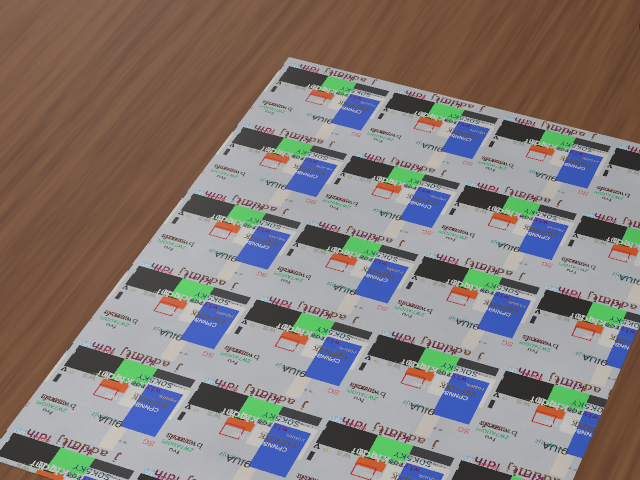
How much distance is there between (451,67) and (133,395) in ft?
0.889

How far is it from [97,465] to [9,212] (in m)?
0.162

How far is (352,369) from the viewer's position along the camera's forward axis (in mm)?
808

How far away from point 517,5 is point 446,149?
131 mm

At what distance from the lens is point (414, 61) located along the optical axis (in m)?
0.979

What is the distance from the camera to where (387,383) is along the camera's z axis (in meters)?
0.802

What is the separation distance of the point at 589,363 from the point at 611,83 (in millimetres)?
202

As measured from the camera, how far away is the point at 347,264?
2.816 ft

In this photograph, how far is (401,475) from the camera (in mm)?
762

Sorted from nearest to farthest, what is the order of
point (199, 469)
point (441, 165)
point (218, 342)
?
1. point (199, 469)
2. point (218, 342)
3. point (441, 165)

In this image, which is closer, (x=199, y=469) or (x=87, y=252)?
(x=199, y=469)

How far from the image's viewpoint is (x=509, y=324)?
0.831 metres

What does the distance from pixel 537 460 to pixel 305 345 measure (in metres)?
0.110

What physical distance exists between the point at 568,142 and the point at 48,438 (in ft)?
0.971

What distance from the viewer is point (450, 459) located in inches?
30.29

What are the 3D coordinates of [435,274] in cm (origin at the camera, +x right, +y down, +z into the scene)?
(4.9, 1.5, 85.4)

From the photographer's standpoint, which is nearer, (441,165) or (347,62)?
(441,165)

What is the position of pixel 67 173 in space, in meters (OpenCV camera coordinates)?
(-0.114, -0.030, 0.904)

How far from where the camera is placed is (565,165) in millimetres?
916

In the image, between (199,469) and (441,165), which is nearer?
(199,469)

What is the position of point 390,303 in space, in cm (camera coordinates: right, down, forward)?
(3.0, 2.7, 83.9)

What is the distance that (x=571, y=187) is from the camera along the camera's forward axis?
35.56 inches

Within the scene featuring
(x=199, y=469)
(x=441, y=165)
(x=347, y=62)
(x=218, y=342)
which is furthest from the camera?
(x=347, y=62)
